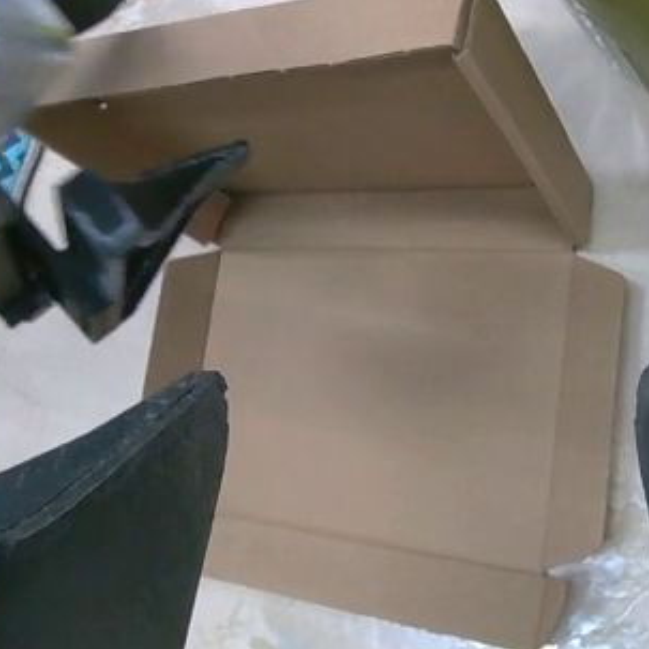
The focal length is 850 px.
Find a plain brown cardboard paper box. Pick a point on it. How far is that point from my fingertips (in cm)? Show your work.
Where the fingertips would meet: pixel (426, 386), depth ≈ 14.9 cm
Plain brown cardboard paper box: pixel (401, 313), depth ≈ 38.6 cm
Forward = object depth - fingertip depth = 38.6 - 14.9 = 23.7 cm
Right of the fingertips ≈ -1.4 cm
Down from the fingertips ≈ -0.5 cm
Distance = √(forward² + right² + down²) = √(23.7² + (-1.4)² + (-0.5)²) = 23.7 cm
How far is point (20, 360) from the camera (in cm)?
49.2
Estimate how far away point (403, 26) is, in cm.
25.2
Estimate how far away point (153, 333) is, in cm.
45.1
